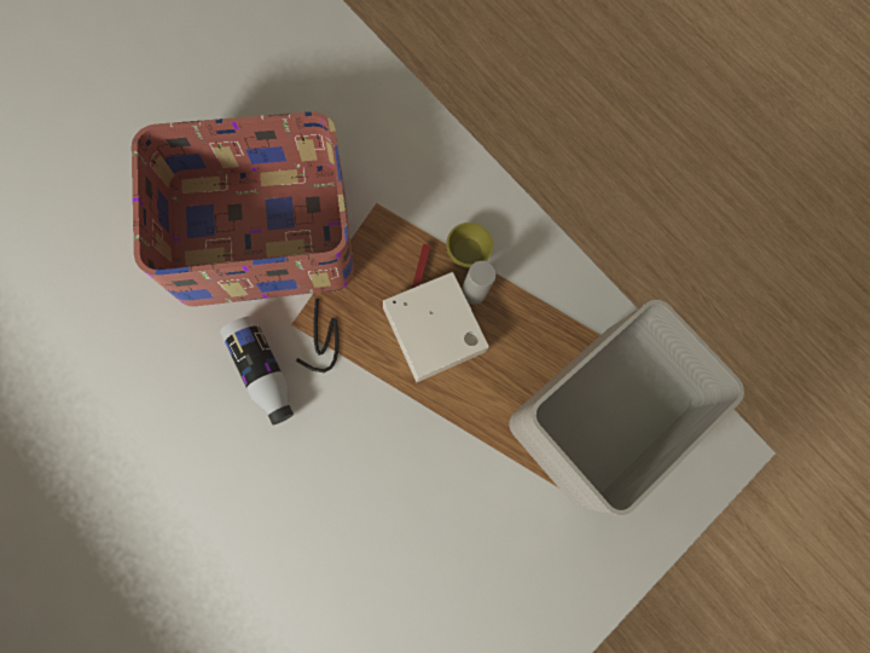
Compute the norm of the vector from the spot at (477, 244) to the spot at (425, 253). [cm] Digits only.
8.0
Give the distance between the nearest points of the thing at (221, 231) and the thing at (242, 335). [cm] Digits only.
3.2
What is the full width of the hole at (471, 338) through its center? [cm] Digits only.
2.0
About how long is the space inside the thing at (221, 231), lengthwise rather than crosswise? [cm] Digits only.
23.6
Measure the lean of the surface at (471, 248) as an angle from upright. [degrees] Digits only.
89
